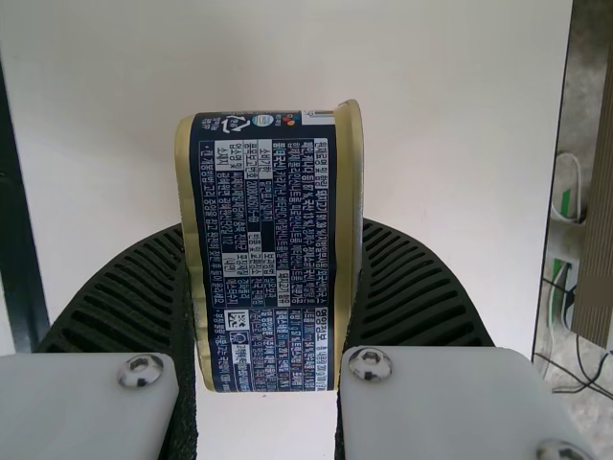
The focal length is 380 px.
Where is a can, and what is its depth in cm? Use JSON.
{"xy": [271, 181], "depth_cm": 9.2}
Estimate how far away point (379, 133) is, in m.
0.214
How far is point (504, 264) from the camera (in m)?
0.249
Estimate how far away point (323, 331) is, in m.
0.102
